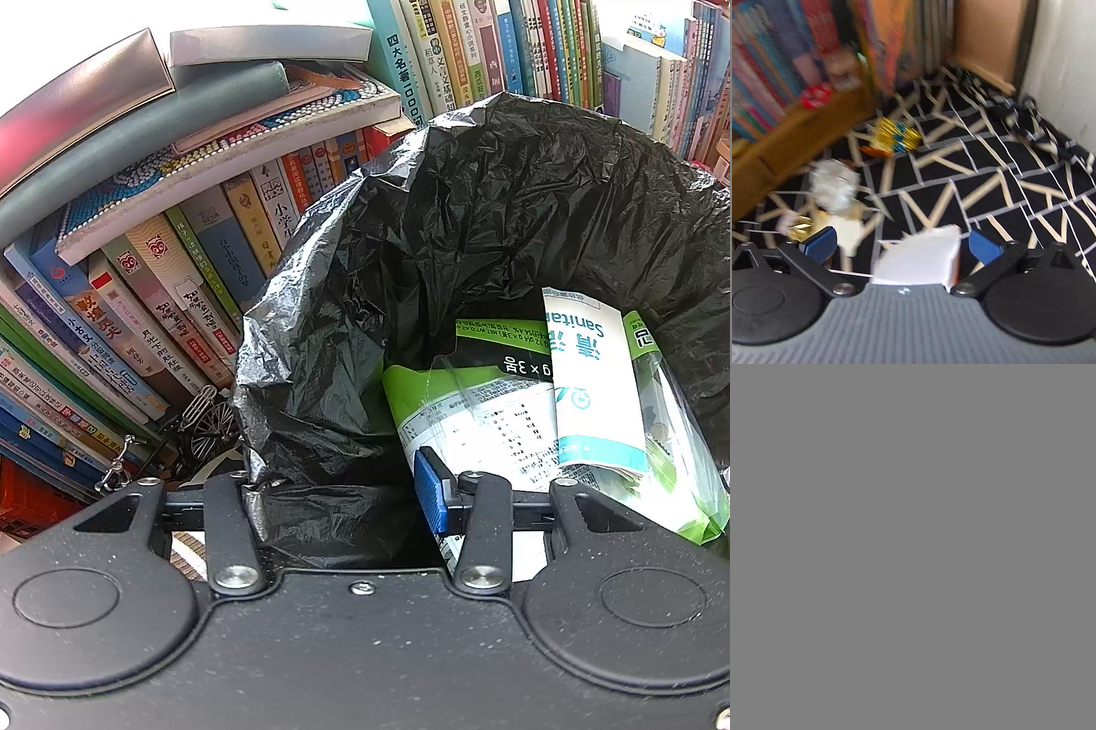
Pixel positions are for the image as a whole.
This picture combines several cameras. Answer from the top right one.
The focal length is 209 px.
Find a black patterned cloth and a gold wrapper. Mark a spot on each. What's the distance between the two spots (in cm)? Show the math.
Black patterned cloth: at (1005, 168), depth ≈ 30.4 cm
Gold wrapper: at (899, 137), depth ≈ 32.9 cm
Difference across the image ≈ 17.6 cm
Depth difference = 32.9 − 30.4 = 2.5 cm
Total distance = √(difference across the image² + depth difference²) = √(17.6² + 2.5²) = 17.8 cm
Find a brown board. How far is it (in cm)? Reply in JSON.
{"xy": [985, 42], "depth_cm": 30.9}
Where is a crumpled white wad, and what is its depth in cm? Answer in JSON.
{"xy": [834, 187], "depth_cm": 28.6}
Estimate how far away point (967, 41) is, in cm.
33.9
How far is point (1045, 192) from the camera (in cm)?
27.4
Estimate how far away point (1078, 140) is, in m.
0.281
